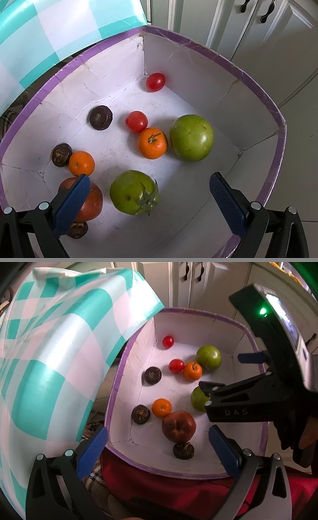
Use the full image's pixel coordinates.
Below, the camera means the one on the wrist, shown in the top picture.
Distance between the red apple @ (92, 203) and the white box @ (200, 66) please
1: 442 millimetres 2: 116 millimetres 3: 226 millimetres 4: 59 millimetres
3
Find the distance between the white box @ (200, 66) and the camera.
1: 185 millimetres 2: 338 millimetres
1
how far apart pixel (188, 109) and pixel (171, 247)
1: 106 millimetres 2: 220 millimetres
2
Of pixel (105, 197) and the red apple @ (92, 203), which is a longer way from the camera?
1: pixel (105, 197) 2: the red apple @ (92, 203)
1
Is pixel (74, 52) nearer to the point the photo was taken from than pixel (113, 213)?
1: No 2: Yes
2
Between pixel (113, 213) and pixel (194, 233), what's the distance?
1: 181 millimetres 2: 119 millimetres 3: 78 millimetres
2
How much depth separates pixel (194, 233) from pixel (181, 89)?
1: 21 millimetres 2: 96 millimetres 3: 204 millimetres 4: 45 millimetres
2
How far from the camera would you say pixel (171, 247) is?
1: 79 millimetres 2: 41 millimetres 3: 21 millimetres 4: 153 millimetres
4
